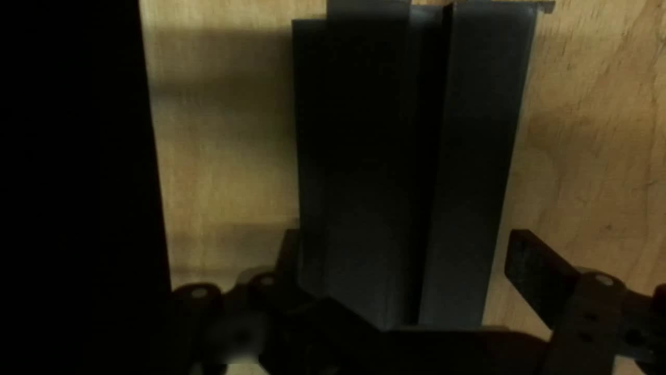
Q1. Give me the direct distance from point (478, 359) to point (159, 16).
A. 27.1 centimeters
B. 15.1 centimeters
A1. B.

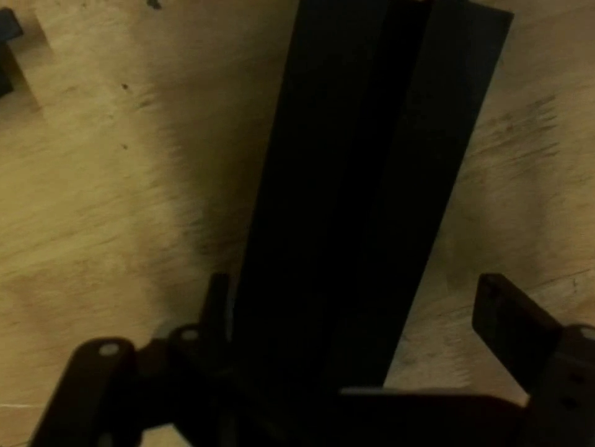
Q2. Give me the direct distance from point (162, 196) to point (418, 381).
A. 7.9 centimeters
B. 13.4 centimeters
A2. B.

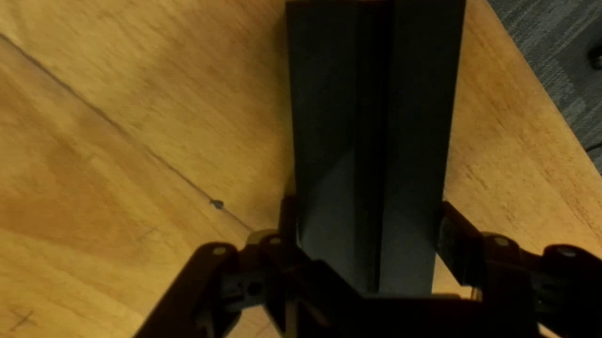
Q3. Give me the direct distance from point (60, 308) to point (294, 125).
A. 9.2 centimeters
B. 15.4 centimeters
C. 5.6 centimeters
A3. B.

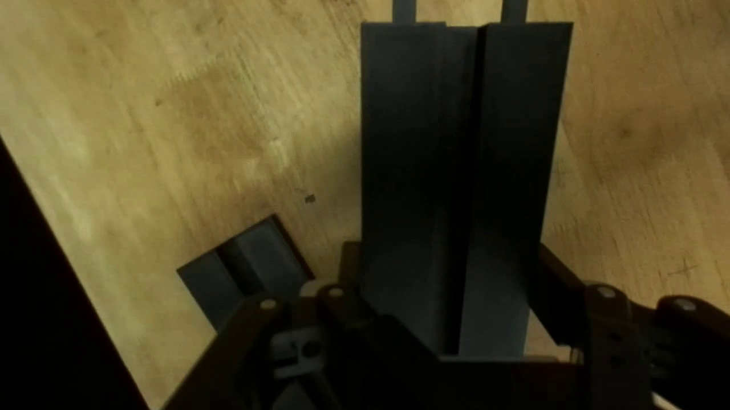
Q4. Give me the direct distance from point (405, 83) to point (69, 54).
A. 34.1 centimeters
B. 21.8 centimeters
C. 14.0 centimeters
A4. B.

